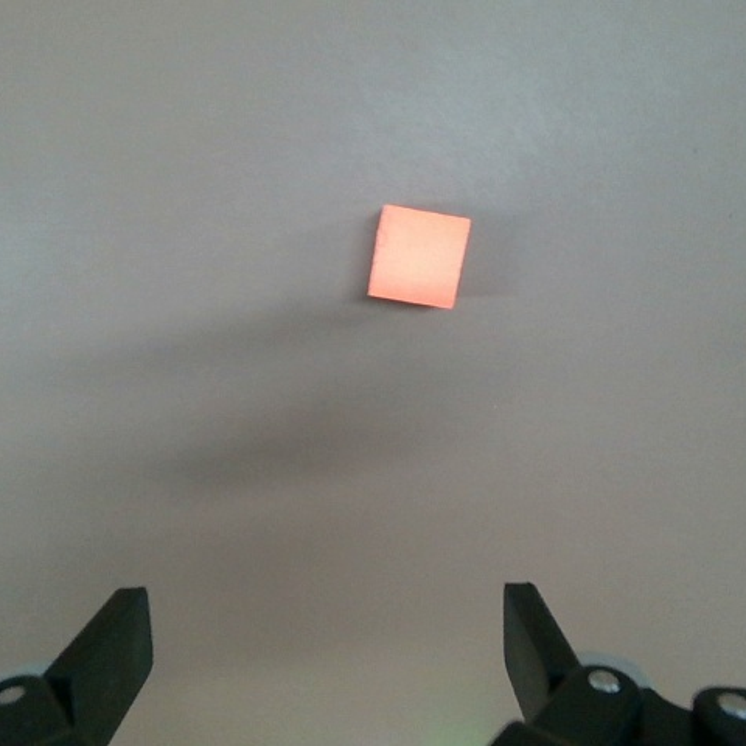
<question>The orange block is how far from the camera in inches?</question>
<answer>16.6</answer>
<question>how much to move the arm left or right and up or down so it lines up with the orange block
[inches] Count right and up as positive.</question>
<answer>+2.0, +4.4</answer>
